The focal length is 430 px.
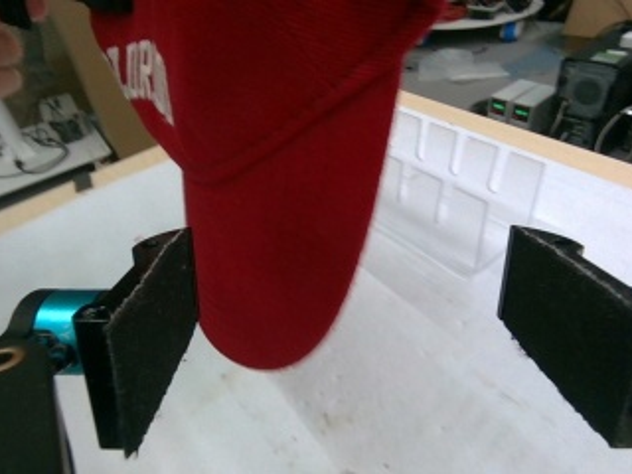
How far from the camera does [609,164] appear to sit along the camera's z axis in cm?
44.1

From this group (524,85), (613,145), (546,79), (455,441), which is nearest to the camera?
(455,441)

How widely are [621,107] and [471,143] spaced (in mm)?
1426

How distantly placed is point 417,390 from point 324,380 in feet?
0.18

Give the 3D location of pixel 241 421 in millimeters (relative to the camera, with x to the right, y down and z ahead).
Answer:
(-44, 110, 253)

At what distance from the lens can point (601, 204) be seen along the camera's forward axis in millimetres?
366

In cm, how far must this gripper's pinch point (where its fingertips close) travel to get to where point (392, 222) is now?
27.1

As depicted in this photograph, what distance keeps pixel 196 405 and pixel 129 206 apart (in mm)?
263

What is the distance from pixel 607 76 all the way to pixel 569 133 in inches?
8.57

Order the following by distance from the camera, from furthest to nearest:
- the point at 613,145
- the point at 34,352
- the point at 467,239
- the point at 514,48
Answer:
the point at 514,48 → the point at 613,145 → the point at 467,239 → the point at 34,352

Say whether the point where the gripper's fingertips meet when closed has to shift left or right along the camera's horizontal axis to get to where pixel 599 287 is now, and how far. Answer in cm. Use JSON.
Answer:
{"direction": "right", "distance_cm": 4.3}

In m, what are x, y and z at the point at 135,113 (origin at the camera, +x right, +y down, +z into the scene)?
(-0.746, -0.510, 1.746)

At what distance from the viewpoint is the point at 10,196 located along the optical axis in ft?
5.40

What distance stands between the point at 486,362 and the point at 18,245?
0.44m

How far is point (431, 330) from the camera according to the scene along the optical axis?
0.29 m

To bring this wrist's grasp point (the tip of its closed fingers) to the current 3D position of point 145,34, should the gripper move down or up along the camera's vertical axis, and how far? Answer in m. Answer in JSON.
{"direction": "up", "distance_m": 0.072}

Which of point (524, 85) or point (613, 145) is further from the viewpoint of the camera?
point (524, 85)

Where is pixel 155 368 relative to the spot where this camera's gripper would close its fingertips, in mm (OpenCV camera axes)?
(-34, 17, -37)

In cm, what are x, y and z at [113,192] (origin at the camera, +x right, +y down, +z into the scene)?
(-22.9, -5.0, 47.8)

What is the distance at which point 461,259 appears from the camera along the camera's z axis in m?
0.33

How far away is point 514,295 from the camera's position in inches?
3.93

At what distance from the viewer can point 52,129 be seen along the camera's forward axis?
181.5 cm

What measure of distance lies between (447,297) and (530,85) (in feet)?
5.61

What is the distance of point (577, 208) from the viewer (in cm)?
36.5

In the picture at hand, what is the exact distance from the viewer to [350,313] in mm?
307

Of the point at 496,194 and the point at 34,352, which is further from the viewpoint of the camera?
the point at 496,194

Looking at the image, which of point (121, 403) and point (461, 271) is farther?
point (461, 271)
